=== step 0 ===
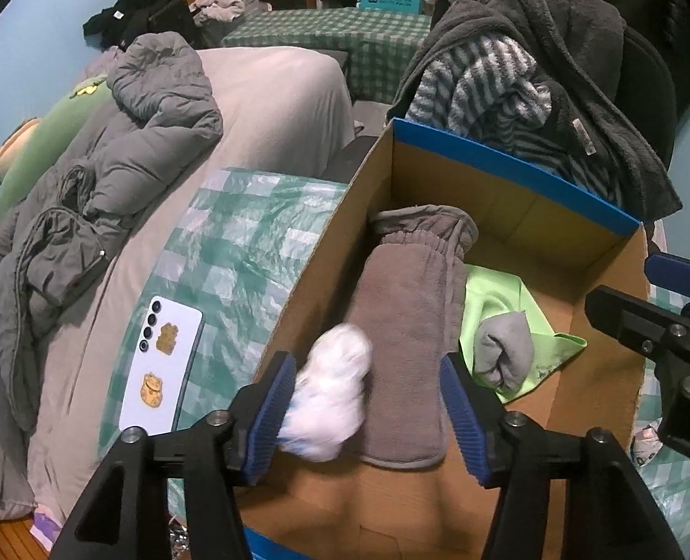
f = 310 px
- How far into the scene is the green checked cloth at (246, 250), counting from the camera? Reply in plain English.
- Somewhere near 30.6cm.
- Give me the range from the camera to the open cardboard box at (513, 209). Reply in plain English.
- Estimated at 23.2cm.
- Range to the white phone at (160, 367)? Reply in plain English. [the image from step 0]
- 26.3cm.
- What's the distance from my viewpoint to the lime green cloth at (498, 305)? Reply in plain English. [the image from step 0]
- The depth is 25.6cm.
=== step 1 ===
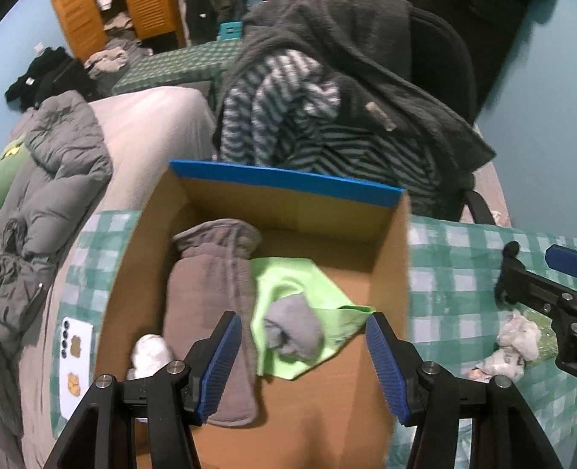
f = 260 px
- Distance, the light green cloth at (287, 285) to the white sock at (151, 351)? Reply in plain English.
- It comes to 15.6cm.
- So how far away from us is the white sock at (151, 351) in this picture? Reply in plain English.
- Close to 19.4cm.
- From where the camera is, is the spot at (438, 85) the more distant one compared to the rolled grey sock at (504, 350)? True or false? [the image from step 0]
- true
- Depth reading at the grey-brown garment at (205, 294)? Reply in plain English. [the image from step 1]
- 22.9cm.
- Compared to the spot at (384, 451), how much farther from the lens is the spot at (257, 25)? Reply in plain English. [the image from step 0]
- Estimated 102.5cm.
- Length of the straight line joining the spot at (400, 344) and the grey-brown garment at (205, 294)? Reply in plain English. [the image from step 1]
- Estimated: 18.7cm.
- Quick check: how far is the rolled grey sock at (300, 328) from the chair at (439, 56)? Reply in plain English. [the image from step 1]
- That's roughly 47.9cm.
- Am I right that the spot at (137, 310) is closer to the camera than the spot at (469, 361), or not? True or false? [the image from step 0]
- false
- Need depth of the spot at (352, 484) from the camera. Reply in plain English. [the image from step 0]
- Depth: 21.7cm.
